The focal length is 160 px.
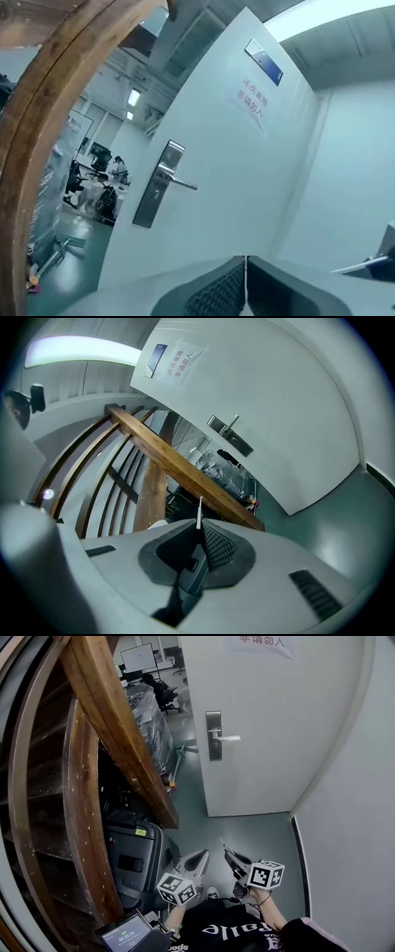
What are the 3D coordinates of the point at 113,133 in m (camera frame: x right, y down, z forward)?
(-2.358, -0.698, 4.669)

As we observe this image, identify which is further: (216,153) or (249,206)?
(249,206)

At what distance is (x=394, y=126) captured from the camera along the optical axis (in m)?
0.547

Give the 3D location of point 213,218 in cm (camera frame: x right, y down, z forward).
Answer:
(6.6, 28.1, 73.5)

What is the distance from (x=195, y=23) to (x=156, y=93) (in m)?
2.332

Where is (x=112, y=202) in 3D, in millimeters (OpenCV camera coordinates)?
(-1476, 722, 2778)

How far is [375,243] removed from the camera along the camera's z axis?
44.3 centimetres

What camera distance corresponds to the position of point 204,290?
0.063 metres

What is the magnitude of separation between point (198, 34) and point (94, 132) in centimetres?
399.9

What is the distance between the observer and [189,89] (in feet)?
2.209

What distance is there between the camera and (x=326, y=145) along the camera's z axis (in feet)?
2.938

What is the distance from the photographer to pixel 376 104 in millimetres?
678

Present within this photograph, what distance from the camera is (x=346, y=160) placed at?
2.455 feet

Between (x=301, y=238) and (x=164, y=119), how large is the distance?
38.28 inches

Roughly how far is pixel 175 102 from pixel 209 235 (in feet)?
1.951

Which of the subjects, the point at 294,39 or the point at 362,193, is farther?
the point at 294,39

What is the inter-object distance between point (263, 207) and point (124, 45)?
1.453m

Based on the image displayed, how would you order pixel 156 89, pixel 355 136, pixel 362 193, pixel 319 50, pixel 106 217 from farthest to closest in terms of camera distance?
pixel 156 89 → pixel 106 217 → pixel 319 50 → pixel 355 136 → pixel 362 193

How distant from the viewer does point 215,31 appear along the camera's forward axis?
1.693 meters

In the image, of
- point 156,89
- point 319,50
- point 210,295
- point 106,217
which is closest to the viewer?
point 210,295

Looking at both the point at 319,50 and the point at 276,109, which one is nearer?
the point at 276,109

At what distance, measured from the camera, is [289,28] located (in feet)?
2.958

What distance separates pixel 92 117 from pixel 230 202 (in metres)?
5.065
